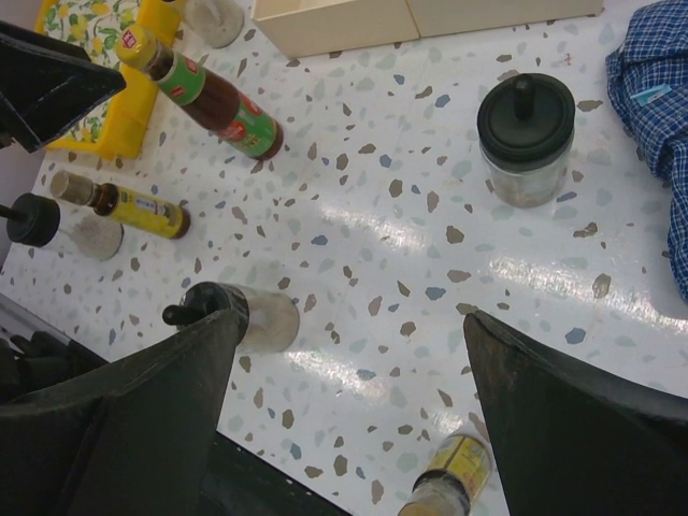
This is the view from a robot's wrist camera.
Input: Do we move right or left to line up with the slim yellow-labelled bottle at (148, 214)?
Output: left
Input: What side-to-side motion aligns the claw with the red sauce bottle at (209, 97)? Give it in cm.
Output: left: 13.2cm
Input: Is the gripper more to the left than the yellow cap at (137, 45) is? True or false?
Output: false
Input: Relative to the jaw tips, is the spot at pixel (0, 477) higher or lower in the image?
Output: lower
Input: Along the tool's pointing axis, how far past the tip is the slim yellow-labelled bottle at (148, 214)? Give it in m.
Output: 0.265m
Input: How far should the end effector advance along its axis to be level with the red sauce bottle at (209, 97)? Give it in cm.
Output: 28.7cm
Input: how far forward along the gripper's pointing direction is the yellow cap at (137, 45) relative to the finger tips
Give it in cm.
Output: 26.0cm
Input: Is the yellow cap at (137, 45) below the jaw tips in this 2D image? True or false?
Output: false
